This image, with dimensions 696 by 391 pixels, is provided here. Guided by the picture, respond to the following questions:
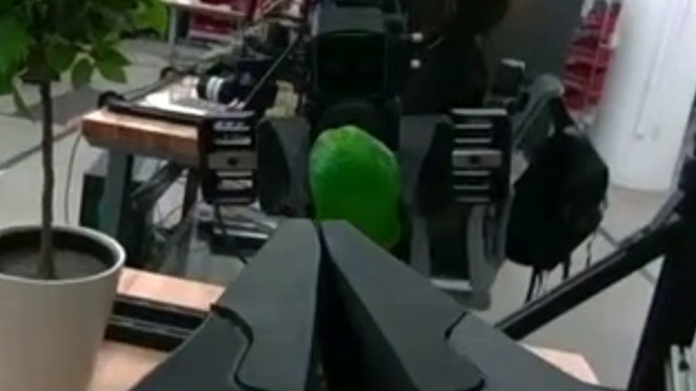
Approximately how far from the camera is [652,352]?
780 mm

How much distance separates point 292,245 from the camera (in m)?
0.093

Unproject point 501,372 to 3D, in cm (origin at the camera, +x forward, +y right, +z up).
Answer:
(6.5, 1.3, -1.5)

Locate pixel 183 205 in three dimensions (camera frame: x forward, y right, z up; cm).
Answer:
(270.4, -63.0, -3.6)

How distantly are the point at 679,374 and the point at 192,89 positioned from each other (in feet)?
5.683

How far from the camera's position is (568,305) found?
29.73 inches

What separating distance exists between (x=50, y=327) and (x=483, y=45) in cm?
40.2

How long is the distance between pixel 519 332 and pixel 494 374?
73.0 centimetres

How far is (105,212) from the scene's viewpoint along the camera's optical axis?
2.026 m

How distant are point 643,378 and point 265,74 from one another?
1186 mm

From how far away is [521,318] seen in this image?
2.494 feet

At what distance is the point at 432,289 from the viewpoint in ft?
0.270

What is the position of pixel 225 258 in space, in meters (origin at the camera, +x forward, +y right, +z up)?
(2.768, -0.476, -0.240)

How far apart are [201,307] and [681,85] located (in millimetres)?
4667

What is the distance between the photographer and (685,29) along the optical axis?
4.740 m

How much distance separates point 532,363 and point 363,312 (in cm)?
1.8

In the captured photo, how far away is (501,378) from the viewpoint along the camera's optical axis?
6.4cm

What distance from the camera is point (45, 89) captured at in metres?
0.549
